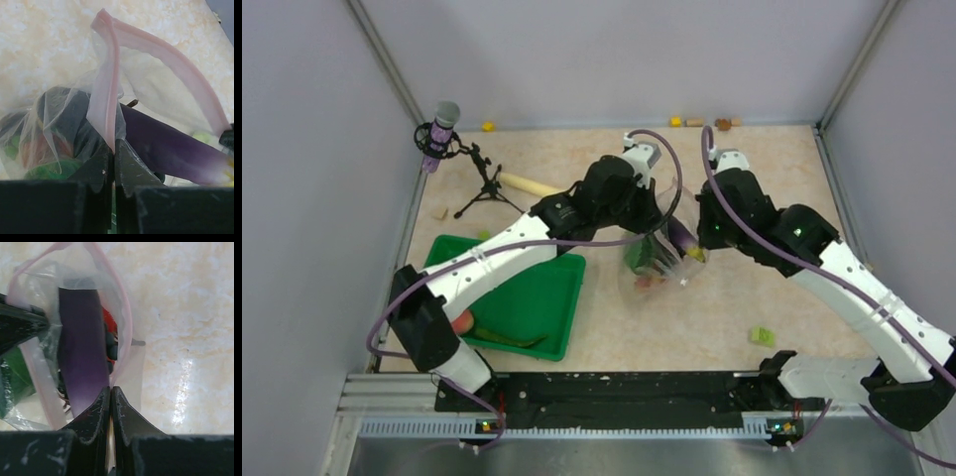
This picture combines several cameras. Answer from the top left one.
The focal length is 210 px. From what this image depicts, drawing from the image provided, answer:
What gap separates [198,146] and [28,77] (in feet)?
0.964

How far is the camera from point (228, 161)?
6.56 inches

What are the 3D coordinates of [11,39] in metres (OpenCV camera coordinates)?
(-0.176, -0.128, 0.344)

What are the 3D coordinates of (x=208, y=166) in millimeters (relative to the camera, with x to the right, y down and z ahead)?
(70, 38, 162)

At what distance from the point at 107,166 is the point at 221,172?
110 mm

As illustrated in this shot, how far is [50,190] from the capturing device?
3.2 centimetres

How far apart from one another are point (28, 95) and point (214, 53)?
44.1cm

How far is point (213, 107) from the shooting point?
0.154 metres

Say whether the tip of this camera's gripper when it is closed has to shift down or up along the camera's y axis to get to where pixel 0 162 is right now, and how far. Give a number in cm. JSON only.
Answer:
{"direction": "down", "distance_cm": 5.0}

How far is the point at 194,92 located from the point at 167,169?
62mm

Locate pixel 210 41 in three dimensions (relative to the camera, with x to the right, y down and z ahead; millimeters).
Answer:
(229, -186, 518)

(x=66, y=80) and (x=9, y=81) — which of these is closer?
(x=9, y=81)

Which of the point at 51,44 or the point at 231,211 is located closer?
the point at 231,211

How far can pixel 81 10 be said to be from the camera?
0.398 metres

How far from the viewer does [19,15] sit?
0.353 meters

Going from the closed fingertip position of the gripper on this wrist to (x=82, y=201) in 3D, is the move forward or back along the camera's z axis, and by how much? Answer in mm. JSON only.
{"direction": "back", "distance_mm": 116}

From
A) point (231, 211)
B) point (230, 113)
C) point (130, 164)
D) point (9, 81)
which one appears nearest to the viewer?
point (231, 211)

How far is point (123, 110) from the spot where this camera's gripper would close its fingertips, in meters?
0.033

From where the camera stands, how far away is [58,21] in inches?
14.89

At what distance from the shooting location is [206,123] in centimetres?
16.5

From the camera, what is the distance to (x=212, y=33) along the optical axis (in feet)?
1.717

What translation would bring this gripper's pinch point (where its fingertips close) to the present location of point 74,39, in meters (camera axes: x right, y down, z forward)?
(-0.075, -0.163, 0.237)

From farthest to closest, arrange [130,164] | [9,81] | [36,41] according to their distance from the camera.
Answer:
1. [36,41]
2. [9,81]
3. [130,164]

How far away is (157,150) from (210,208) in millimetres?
135

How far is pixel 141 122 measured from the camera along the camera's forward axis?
16.9 centimetres

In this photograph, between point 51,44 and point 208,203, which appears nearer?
point 208,203

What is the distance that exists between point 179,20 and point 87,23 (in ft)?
0.740
